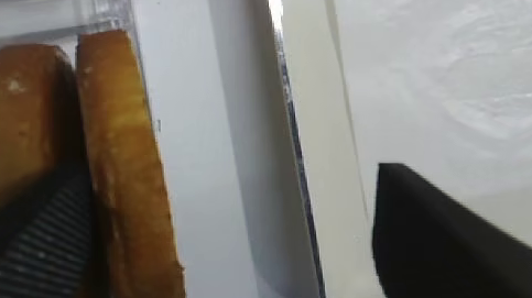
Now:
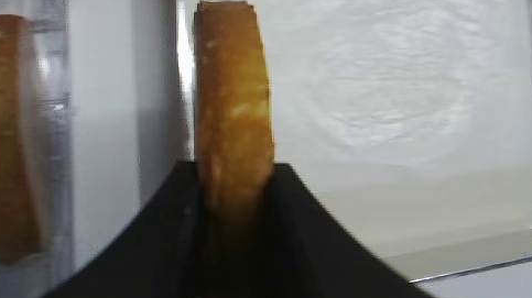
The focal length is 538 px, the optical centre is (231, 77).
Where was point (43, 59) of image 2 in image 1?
hidden
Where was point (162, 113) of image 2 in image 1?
[256, 124]
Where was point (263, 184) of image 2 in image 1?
on the gripper
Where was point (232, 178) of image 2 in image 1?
moved
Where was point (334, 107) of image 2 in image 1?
[470, 94]
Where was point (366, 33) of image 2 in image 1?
out of view
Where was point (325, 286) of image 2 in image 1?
on the gripper
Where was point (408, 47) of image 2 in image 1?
out of view
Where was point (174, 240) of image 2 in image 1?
on the gripper
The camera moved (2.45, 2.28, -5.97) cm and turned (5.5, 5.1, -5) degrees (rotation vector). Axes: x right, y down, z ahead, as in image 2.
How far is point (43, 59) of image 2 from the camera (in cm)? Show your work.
In image 1: hidden, so can't triangulate
Estimated depth ≈ 27.1 cm
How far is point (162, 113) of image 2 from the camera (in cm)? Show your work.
In image 1: (256, 124)
Lens distortion: small
Without the rotation = (256, 124) rotated by (-5.5, -5.1, 5) degrees = (202, 177)
Shift in y = 177 - 113 = 64 px
Pixels from centre = 177 - 77 = 100 px
Depth = (focal length · move down - pixels from centre · move ahead) / shift = (538 · 2.28 - 100 · (-5.97)) / 64 = (1226.64 - (-597)) / 64 = 1823.64 / 64 = 28.5 cm
